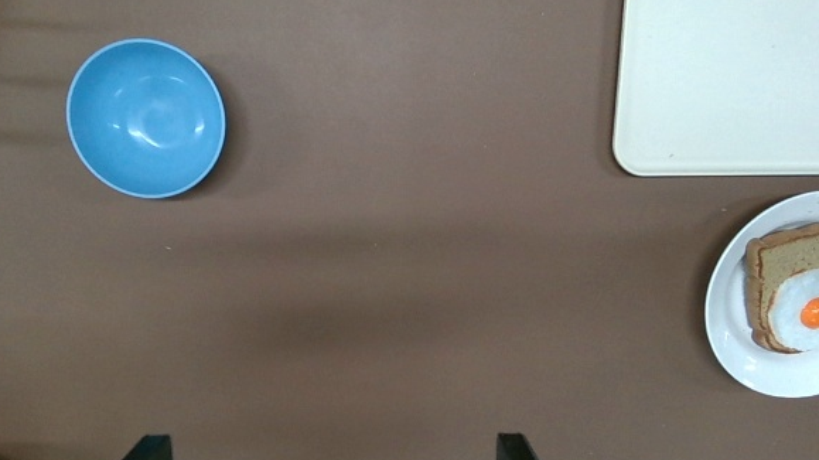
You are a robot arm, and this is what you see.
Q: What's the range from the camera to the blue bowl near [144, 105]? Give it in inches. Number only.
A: 19.8
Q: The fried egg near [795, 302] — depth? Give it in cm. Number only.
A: 55.2
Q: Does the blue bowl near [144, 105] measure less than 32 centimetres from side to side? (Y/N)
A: Y
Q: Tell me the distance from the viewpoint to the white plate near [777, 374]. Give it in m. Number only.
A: 0.583
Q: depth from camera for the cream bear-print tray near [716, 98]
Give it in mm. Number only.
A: 535
